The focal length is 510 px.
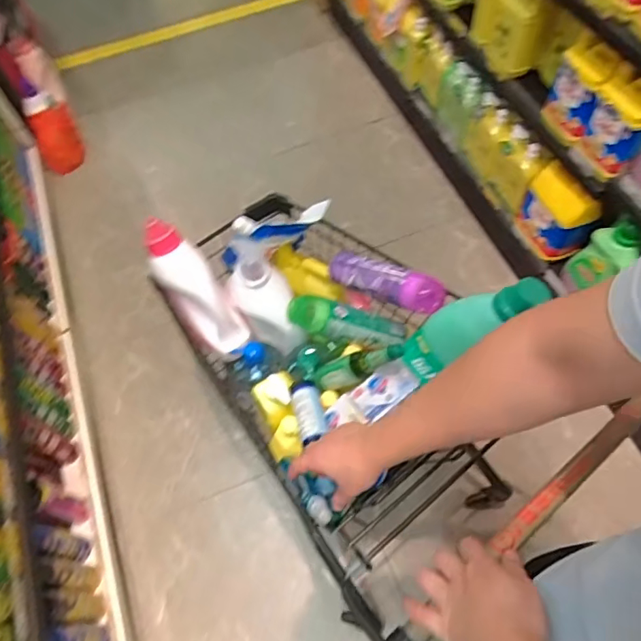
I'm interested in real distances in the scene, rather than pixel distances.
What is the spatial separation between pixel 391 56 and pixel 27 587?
2.141 metres

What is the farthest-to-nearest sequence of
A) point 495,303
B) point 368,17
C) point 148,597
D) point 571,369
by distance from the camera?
point 368,17
point 148,597
point 495,303
point 571,369

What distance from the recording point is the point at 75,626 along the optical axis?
106.7 centimetres

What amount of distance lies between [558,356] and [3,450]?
104.9 cm

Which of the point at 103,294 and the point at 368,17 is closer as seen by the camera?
the point at 103,294

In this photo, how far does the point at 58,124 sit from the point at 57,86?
1.293ft

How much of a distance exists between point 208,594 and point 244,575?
102mm

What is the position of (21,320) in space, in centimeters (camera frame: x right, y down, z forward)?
(-81.9, -0.1, 139.4)

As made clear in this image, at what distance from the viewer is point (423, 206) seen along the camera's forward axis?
1959 mm

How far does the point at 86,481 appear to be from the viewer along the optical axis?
139.6 centimetres

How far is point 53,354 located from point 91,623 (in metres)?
0.729

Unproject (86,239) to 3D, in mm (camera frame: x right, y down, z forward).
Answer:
(-864, -300, 1875)

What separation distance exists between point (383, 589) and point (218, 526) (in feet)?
1.573

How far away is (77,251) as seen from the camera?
1873mm

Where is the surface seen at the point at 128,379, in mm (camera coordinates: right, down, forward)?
(-658, 202, 1747)

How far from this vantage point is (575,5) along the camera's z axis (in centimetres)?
109.6

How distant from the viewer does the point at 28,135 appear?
2030 millimetres

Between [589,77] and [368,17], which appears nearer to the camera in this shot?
[589,77]

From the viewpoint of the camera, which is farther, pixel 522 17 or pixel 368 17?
pixel 368 17

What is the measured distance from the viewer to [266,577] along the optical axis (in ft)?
4.511

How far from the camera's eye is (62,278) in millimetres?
1844

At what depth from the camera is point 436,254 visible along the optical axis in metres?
1.818

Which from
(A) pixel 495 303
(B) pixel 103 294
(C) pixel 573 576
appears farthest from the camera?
(B) pixel 103 294
